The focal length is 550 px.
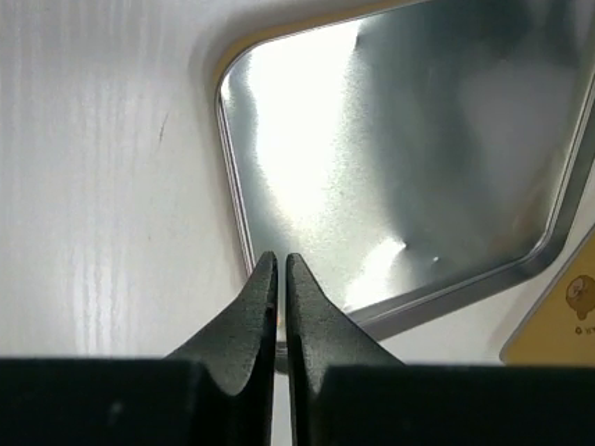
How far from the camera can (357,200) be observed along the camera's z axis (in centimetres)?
24.7

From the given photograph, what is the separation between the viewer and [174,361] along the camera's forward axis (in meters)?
0.04

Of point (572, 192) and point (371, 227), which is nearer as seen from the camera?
point (371, 227)

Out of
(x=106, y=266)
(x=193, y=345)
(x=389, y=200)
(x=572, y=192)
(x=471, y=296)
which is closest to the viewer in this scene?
(x=193, y=345)

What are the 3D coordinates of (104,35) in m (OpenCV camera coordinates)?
(-0.058, -0.057, 0.161)

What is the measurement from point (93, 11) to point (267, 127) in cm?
7.3

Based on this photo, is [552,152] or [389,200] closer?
[389,200]

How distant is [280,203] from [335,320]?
13.7cm

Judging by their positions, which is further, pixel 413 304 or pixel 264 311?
pixel 413 304

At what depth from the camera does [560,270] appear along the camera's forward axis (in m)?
0.36

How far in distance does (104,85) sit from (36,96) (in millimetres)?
20

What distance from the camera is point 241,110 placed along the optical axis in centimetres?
19.5

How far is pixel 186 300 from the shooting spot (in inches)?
9.64

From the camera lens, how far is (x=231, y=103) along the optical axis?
192 mm

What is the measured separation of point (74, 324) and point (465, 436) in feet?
0.73

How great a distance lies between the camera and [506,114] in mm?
250

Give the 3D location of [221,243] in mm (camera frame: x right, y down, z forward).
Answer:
(-32, 9, 232)

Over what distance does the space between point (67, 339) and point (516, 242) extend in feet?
0.80

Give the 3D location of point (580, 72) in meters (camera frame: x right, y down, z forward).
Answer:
(0.132, -0.070, 0.252)

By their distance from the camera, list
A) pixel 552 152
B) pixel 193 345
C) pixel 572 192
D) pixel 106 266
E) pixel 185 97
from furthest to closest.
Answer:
pixel 572 192, pixel 552 152, pixel 106 266, pixel 185 97, pixel 193 345

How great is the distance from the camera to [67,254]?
205 mm

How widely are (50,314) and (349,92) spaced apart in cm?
14.8

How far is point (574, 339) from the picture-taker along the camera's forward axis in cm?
34.9
